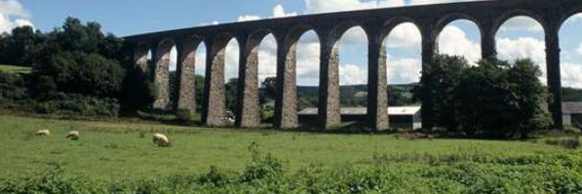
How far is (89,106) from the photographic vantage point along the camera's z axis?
181 ft

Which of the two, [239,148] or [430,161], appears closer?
[430,161]

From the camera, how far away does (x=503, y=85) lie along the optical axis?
31.7 meters

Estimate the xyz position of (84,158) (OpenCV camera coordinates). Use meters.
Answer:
(-5.62, 1.67, 15.66)

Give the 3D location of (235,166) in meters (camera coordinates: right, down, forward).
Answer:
(-1.41, 1.77, 14.53)

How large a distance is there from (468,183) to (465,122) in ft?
77.3

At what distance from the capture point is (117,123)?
41159 millimetres

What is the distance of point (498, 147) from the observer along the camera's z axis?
22391mm

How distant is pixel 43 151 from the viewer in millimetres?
17282

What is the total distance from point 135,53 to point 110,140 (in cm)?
4505

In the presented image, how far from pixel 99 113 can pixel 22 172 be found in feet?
142

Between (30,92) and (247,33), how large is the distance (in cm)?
2331

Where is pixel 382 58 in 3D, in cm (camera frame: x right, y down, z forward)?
(717, -305, 4361)

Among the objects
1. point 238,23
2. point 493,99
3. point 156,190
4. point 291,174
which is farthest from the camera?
point 238,23

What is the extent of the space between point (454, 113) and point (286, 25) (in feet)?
60.2

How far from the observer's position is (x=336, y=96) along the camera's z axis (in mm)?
45443

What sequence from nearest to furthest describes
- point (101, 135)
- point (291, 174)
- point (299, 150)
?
point (291, 174) < point (299, 150) < point (101, 135)

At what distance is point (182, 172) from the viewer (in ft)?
41.5

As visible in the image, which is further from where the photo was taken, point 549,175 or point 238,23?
point 238,23

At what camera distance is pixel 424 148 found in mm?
21306

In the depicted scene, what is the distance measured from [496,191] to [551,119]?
2507 centimetres

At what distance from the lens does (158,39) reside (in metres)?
61.0

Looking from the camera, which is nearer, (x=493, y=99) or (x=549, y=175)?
(x=549, y=175)
